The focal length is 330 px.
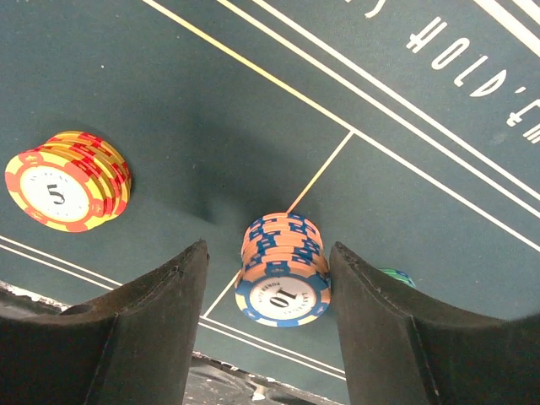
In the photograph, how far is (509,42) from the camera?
4.40 inches

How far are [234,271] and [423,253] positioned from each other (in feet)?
0.332

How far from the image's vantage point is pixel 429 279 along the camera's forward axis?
0.181m

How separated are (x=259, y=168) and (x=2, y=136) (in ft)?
0.375

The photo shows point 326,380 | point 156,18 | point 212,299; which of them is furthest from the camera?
point 326,380

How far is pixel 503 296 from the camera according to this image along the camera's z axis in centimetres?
18.5

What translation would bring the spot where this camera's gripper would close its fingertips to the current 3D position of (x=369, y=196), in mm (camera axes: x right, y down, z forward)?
(47, -24, 3)

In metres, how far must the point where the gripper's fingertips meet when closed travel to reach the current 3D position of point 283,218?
0.017

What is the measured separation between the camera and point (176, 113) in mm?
134

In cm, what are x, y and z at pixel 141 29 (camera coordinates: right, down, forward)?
(-4.6, -6.3, 11.6)

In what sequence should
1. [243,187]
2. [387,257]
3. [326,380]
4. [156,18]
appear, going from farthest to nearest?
[326,380]
[387,257]
[243,187]
[156,18]

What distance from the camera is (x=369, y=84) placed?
123 millimetres

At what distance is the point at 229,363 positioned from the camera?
24.4cm

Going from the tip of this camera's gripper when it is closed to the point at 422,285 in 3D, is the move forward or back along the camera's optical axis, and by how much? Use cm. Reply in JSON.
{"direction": "forward", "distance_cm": 3.5}

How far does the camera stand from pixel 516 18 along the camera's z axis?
0.354ft

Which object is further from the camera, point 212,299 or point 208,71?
point 212,299

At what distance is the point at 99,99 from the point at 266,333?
168mm

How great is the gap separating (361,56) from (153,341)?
11.2cm

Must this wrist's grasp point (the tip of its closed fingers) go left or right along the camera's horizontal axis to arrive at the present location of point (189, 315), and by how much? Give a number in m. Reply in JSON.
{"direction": "left", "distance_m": 0.027}

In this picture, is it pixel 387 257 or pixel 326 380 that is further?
pixel 326 380

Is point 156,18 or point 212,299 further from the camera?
point 212,299

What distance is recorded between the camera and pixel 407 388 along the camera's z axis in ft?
0.221

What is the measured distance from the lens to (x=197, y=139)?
5.52 inches

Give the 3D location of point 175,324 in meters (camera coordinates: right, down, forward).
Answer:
(-0.029, 0.036, 0.100)

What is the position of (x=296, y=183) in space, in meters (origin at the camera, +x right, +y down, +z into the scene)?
(0.012, -0.010, 0.150)

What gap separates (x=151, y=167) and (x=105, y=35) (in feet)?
0.178
